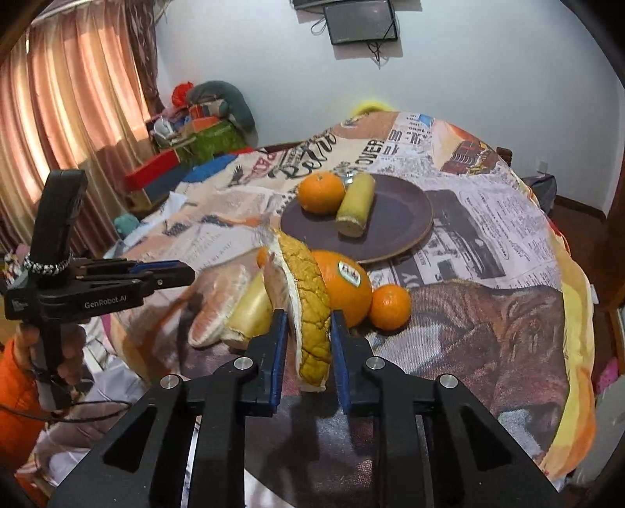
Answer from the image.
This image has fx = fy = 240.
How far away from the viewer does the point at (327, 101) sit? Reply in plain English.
Depth: 52.4 in.
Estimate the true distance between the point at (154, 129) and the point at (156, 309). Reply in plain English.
Straight line: 76.1 in.
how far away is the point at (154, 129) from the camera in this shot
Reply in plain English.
57.2 in or so.
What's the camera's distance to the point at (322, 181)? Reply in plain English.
Around 11.8 in.
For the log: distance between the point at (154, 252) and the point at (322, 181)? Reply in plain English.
Approximately 11.6 in.
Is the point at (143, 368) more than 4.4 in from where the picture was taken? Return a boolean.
True
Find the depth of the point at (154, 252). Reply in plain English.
It's 13.9 in away.
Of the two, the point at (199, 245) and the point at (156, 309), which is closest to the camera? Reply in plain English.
Closer: the point at (156, 309)
